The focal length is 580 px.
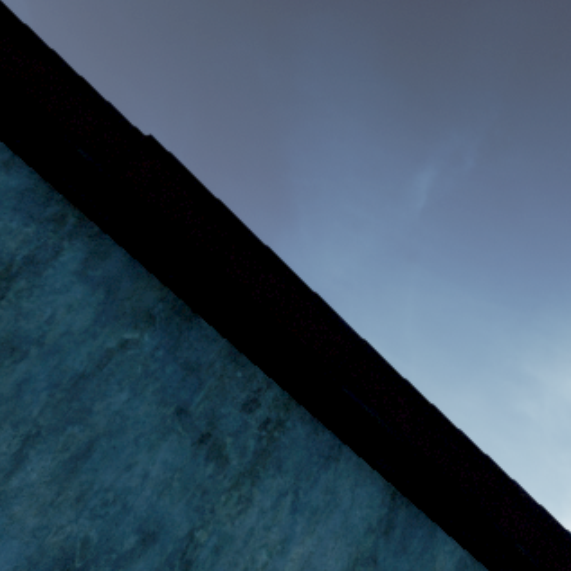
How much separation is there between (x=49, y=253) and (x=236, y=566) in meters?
0.95

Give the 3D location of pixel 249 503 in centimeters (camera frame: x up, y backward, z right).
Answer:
(-57, -166, -9)

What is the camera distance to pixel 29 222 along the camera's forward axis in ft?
5.05

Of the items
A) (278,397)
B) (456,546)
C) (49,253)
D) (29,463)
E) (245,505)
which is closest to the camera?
(29,463)

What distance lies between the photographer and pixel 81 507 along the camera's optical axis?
1.48 metres

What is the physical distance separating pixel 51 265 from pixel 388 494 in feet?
3.95

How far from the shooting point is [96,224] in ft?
5.29

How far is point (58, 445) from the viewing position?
4.85 feet

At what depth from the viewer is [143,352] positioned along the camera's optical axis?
1.61 m

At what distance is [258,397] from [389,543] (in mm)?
606

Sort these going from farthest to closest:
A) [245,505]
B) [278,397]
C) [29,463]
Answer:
[278,397]
[245,505]
[29,463]

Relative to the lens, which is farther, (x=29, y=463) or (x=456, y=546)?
(x=456, y=546)

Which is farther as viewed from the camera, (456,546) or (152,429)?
(456,546)

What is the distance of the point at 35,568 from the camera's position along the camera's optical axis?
55.6 inches

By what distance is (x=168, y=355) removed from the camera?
1.64 m

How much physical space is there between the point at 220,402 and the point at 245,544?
0.37m

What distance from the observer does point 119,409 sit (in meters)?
1.56

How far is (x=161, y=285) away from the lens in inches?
65.7

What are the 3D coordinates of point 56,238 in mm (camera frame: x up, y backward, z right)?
(136, -1563, -601)

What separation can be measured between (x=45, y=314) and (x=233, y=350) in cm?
51

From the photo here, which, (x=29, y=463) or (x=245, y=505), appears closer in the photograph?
(x=29, y=463)

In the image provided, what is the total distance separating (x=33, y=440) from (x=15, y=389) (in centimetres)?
13

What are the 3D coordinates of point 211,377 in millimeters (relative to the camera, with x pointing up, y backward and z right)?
(-244, -1685, -202)
